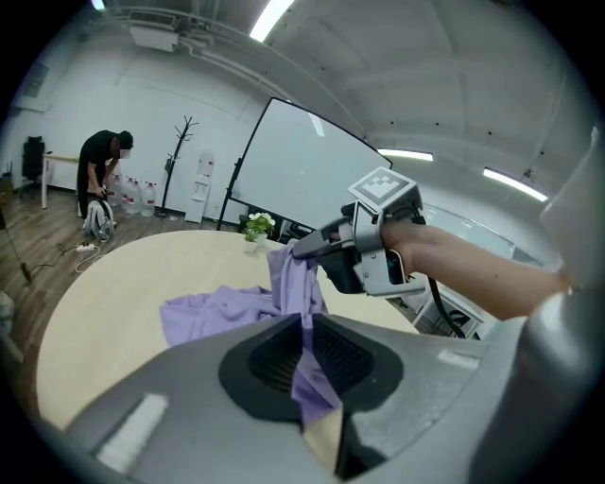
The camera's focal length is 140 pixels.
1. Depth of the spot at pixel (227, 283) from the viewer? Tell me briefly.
The range from the camera to the spot at pixel (227, 283) is 322 millimetres.
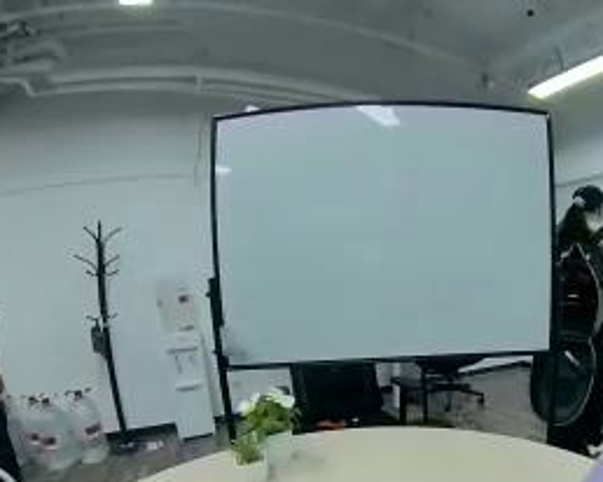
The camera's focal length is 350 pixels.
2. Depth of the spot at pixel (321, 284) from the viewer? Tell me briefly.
The range from the camera to the spot at pixel (321, 284) is 1209 millimetres.
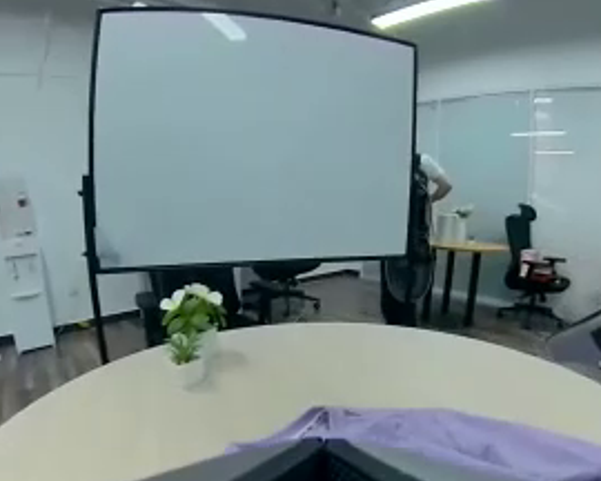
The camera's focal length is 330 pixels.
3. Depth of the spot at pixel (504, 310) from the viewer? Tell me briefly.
The range from the camera to the spot at pixel (504, 310) is 3011 millimetres.
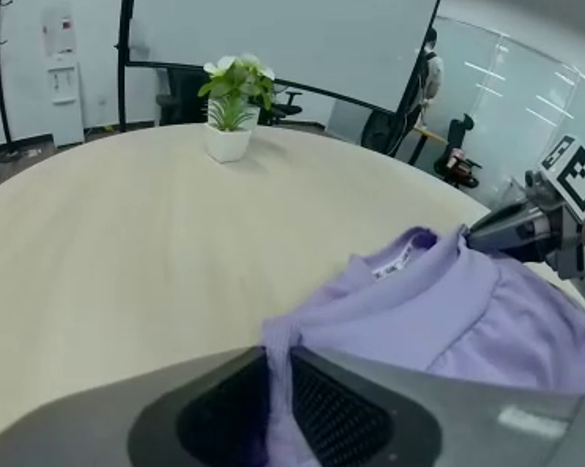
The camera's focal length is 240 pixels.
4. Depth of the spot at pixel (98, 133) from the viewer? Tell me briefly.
The range from the camera to the spot at pixel (98, 133) is 1943 millimetres.
